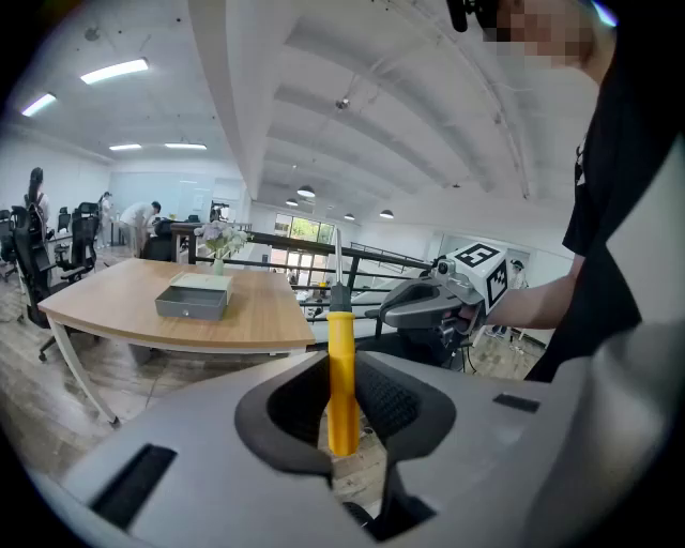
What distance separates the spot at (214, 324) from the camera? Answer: 43.5cm.
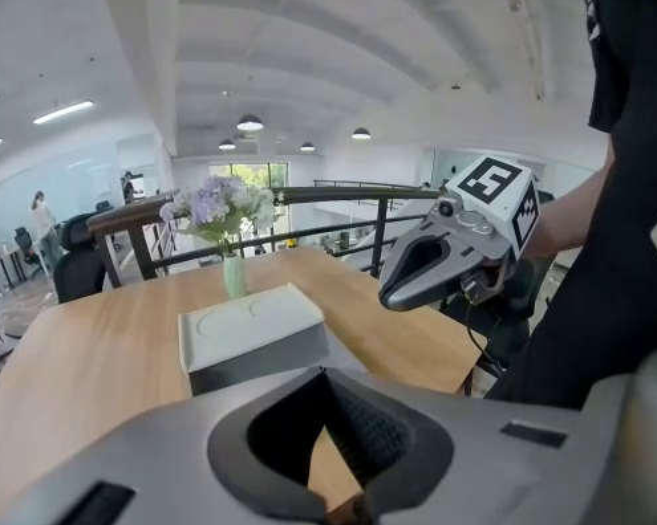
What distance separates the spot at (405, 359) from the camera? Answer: 34.7cm.
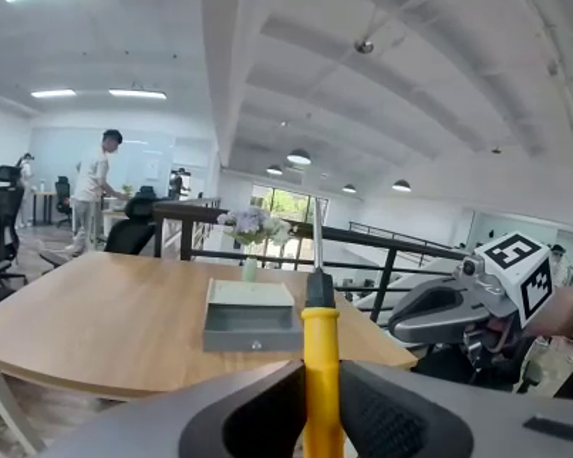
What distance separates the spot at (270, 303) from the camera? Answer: 58.1cm.
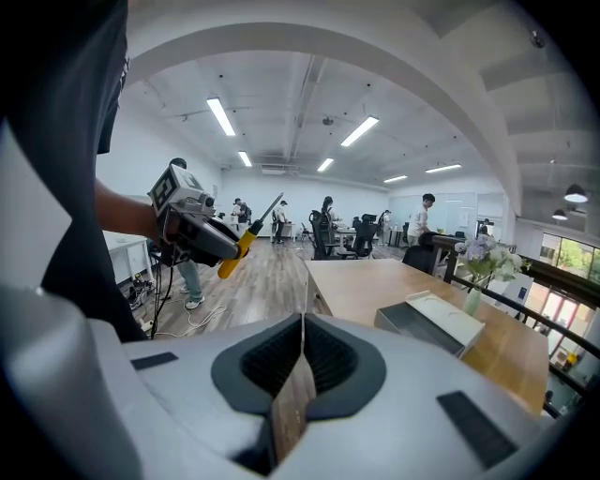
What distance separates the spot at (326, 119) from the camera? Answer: 201.9cm.
